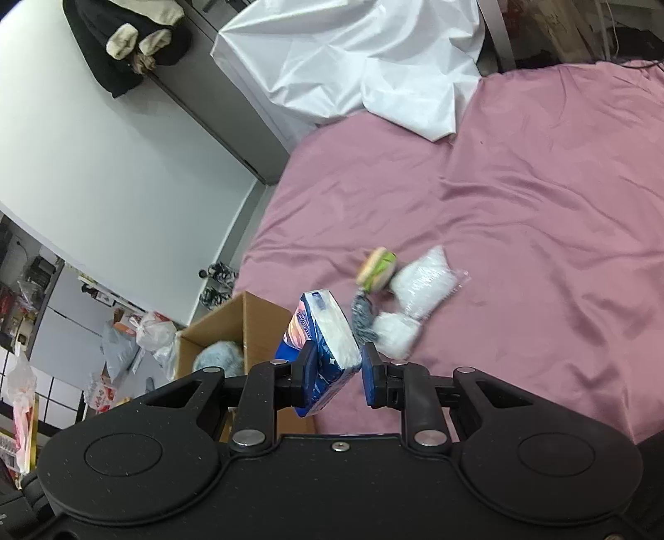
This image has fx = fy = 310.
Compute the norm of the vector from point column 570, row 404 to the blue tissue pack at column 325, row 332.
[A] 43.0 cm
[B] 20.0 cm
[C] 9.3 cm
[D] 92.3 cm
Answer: [B] 20.0 cm
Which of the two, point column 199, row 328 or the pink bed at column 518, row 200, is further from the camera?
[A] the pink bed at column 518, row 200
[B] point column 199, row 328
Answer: [B] point column 199, row 328
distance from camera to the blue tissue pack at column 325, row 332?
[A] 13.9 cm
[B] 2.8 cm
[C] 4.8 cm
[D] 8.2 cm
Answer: [A] 13.9 cm
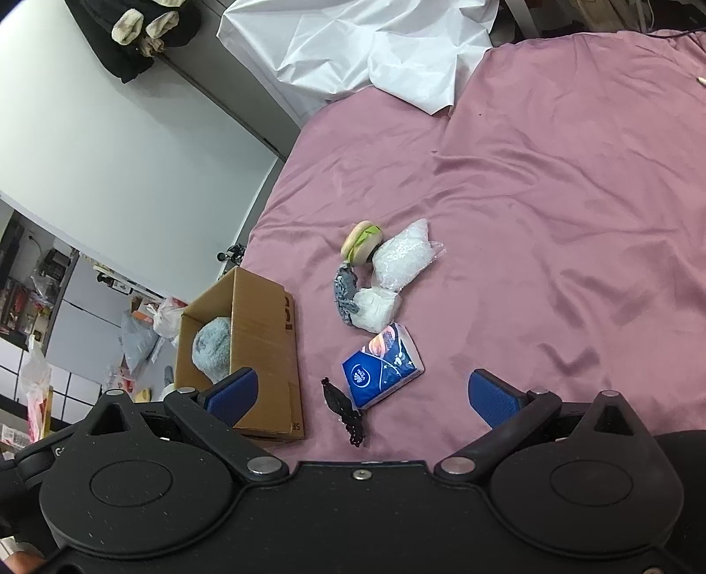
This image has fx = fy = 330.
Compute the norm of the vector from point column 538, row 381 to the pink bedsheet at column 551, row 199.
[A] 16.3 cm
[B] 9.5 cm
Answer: [A] 16.3 cm
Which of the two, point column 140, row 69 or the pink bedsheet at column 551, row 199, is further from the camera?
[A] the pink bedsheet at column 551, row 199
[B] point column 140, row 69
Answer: [B] point column 140, row 69
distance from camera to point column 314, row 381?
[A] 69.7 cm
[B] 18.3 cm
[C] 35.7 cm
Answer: [C] 35.7 cm
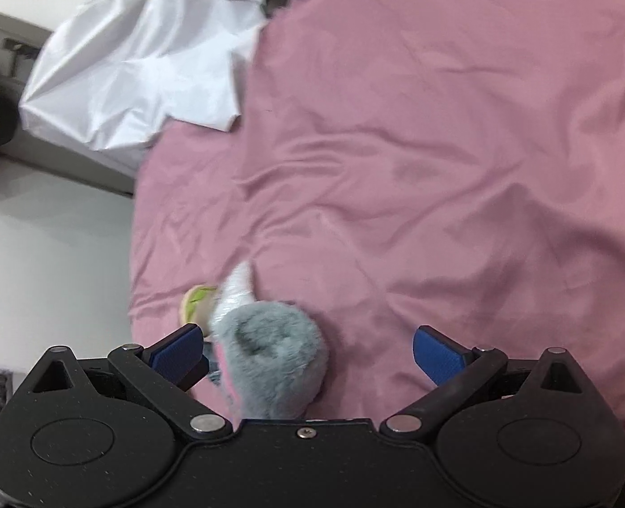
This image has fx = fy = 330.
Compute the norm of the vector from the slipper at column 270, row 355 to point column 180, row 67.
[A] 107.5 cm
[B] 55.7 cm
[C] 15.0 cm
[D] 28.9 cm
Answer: [B] 55.7 cm
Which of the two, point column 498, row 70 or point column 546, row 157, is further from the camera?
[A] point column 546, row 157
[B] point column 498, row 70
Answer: [B] point column 498, row 70
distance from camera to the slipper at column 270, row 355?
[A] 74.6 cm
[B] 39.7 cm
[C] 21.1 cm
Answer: [C] 21.1 cm
